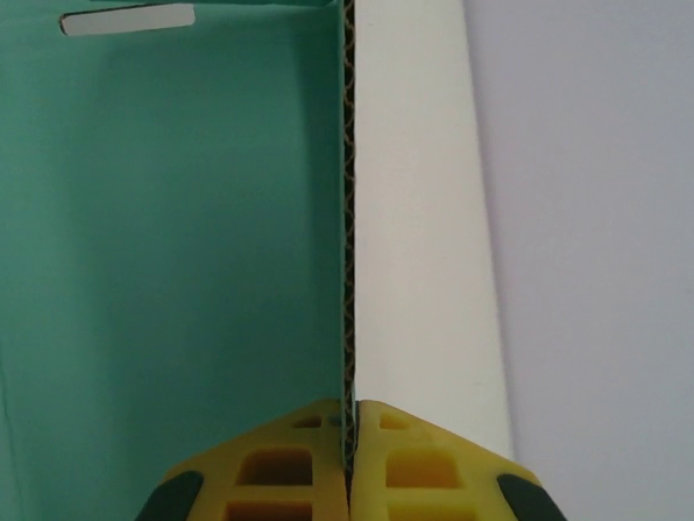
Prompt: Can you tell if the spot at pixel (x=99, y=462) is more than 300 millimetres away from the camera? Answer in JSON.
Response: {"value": false}

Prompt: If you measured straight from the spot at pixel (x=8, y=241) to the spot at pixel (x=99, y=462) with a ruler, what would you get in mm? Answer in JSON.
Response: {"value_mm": 61}

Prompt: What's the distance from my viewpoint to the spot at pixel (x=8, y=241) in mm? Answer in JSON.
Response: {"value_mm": 115}

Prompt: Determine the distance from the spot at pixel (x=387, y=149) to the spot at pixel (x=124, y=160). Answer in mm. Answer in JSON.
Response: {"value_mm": 242}

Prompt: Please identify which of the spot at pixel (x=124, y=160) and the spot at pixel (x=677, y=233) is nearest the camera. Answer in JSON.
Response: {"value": "spot at pixel (x=124, y=160)"}

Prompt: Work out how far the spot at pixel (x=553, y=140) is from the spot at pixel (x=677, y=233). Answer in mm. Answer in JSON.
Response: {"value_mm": 136}

